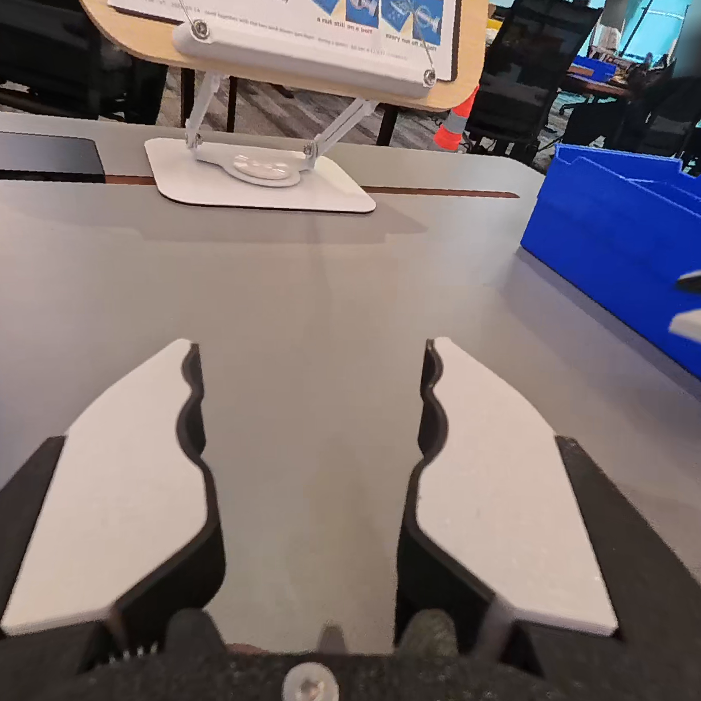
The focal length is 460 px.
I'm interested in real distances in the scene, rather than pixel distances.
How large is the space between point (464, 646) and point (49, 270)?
1.054 ft

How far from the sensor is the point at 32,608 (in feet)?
0.183

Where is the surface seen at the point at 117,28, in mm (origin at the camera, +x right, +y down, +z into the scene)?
(-156, -213, 307)

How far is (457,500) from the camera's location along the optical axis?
77mm

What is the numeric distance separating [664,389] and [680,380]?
29 millimetres

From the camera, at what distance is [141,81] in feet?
5.502

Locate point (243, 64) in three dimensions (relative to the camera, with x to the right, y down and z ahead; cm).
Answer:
(-8.0, -20.8, 34.4)

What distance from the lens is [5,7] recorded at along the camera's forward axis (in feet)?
4.184

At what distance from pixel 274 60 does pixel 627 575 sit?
0.382 m

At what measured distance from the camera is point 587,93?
317.0 cm

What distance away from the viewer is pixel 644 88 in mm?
3126

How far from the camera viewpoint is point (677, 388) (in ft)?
1.220

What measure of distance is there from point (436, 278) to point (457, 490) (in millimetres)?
355

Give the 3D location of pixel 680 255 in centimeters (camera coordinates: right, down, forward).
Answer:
(25.7, -7.2, 38.7)

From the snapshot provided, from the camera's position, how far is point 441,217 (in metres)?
0.545

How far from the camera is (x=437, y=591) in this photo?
2.73 inches
